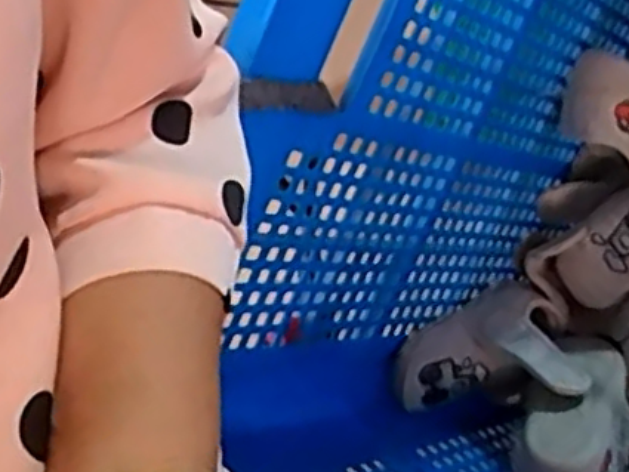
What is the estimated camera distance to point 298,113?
448mm

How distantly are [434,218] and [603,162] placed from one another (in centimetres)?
16.9

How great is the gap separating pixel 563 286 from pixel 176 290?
1.574ft

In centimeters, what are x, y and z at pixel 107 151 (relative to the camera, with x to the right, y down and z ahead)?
(-6.3, -2.6, 27.8)

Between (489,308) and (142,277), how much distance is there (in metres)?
0.44

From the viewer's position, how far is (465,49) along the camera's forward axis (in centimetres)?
51.5

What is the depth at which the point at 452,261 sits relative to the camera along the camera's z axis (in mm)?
640

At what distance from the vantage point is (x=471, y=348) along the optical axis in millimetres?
633

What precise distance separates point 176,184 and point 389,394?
0.40 meters

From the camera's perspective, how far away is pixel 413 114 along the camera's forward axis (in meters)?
0.52

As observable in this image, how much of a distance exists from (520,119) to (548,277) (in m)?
0.14

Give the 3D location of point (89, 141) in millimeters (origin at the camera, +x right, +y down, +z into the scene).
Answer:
(-68, -29, 278)

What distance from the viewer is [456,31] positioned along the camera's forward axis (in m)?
0.50

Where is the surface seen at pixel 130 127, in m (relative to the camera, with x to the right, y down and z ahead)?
(-0.057, -0.034, 0.284)

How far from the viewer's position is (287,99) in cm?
43.4

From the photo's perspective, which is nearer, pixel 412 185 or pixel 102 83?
pixel 102 83

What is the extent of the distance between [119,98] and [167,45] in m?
0.02

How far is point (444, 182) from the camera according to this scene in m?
0.57

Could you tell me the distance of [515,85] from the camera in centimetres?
57.5
